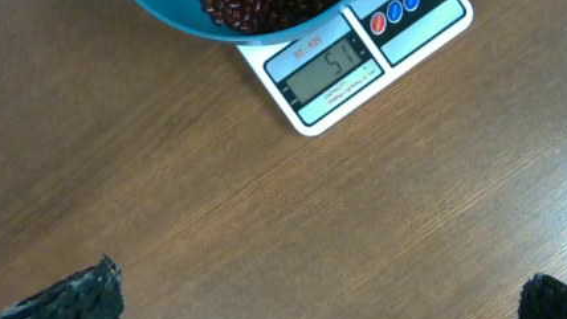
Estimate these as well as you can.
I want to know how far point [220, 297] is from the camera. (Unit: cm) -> 32.0
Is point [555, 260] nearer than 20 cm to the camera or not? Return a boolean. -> false
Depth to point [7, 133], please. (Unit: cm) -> 35.0
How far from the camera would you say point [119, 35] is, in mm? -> 342
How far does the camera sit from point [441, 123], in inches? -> 12.0
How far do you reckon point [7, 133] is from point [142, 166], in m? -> 0.111
